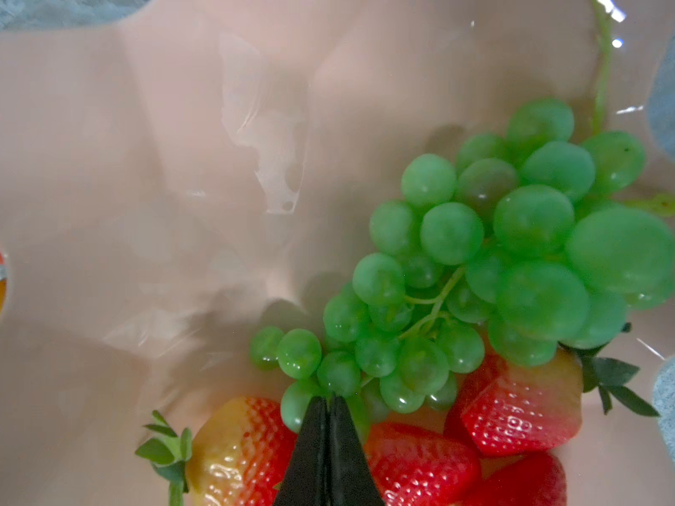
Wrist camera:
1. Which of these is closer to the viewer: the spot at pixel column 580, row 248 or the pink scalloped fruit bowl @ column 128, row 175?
The spot at pixel column 580, row 248, it seems.
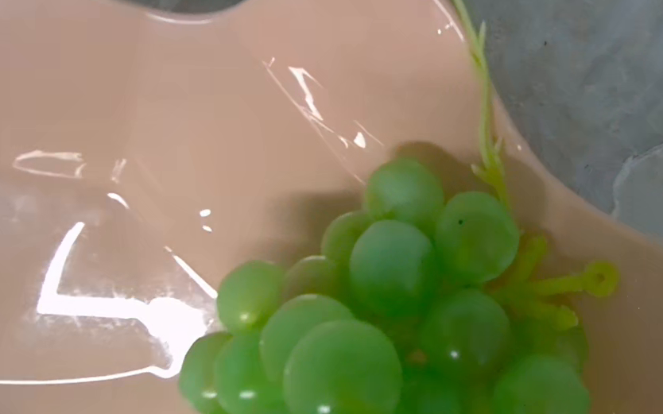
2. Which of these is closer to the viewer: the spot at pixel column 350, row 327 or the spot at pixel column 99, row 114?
The spot at pixel column 350, row 327, it seems.
